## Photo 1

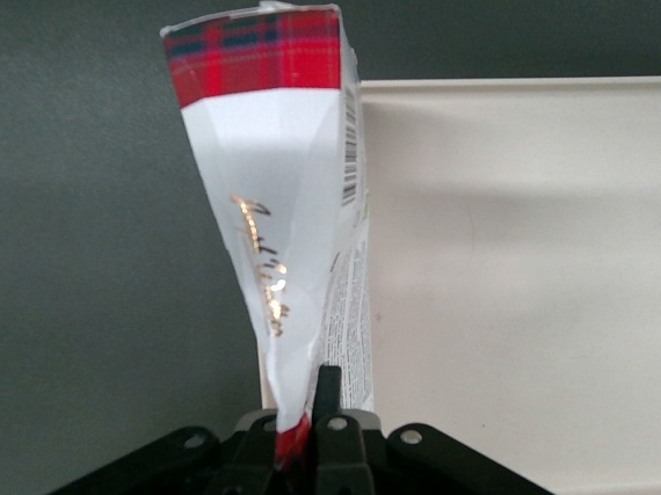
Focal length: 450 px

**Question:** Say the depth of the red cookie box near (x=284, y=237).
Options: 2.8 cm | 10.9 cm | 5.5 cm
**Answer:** 10.9 cm

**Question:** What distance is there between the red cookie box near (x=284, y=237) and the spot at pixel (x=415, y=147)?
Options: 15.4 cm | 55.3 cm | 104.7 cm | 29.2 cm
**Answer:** 15.4 cm

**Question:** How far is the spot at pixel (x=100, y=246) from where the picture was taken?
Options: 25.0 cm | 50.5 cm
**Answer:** 25.0 cm

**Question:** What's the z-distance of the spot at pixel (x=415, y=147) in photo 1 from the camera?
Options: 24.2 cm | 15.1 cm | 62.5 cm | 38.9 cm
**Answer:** 24.2 cm

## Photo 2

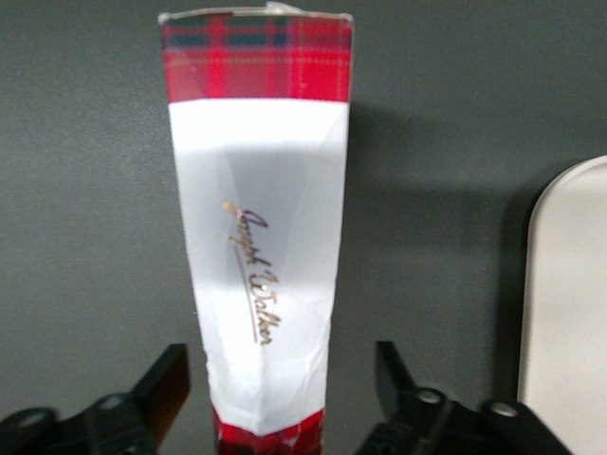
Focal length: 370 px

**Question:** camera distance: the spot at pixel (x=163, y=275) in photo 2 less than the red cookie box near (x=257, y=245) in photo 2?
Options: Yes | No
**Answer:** No

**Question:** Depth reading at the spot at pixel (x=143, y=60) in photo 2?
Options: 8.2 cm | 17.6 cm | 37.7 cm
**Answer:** 17.6 cm

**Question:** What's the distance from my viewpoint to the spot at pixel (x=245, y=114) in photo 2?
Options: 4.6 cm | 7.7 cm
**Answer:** 7.7 cm

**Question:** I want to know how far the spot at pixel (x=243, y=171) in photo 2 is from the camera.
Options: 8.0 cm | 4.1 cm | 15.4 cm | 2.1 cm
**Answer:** 8.0 cm

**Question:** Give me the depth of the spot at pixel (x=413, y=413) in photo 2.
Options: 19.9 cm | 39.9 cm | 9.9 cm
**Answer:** 9.9 cm

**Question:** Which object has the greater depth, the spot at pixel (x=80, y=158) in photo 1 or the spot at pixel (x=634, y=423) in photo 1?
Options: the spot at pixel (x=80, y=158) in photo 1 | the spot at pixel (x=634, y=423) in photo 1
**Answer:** the spot at pixel (x=634, y=423) in photo 1

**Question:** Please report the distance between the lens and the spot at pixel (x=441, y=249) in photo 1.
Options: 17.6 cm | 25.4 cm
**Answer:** 25.4 cm

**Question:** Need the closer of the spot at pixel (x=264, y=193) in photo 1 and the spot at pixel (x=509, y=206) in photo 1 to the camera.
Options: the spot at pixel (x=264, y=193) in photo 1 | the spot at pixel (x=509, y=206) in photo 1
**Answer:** the spot at pixel (x=264, y=193) in photo 1

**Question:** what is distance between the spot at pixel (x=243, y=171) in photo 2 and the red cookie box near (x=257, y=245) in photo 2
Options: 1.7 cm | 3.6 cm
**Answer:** 1.7 cm

